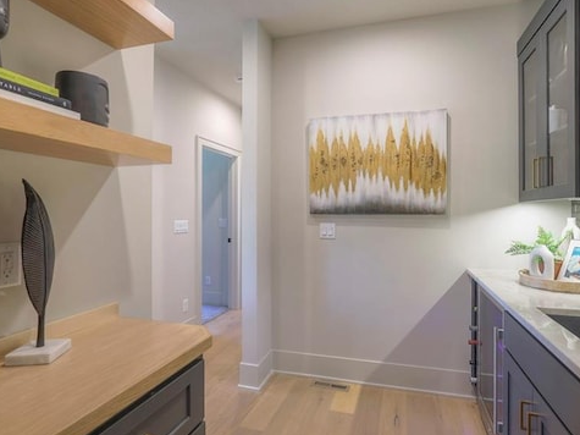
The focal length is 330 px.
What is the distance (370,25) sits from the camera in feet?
7.91

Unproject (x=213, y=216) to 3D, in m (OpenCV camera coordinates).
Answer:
(-1.04, -0.01, 4.56)

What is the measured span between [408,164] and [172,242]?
2264mm

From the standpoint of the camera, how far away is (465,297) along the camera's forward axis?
2241 mm

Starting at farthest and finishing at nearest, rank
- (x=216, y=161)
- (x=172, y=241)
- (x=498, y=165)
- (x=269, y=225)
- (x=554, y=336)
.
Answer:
1. (x=216, y=161)
2. (x=172, y=241)
3. (x=269, y=225)
4. (x=498, y=165)
5. (x=554, y=336)

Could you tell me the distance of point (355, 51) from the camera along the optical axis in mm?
2459

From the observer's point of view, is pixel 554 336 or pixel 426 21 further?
pixel 426 21

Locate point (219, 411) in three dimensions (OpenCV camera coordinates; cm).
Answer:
(-45, 125, 217)

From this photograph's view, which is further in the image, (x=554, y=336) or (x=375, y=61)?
(x=375, y=61)

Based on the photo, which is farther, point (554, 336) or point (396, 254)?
point (396, 254)

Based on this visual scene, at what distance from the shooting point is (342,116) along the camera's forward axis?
2474mm

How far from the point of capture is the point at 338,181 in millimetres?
2459

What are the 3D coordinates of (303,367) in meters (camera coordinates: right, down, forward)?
(0.11, 1.16, 2.59)

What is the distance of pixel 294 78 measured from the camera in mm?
2614

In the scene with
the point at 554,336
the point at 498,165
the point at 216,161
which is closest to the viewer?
the point at 554,336

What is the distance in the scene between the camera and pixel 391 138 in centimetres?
233

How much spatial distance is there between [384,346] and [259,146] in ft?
5.69

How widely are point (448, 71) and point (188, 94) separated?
2.45 m

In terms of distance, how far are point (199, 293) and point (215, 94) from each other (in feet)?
7.42

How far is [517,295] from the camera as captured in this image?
1533 millimetres

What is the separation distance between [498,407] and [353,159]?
5.56 feet

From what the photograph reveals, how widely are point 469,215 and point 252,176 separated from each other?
1.56m

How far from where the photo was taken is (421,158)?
2.27 meters
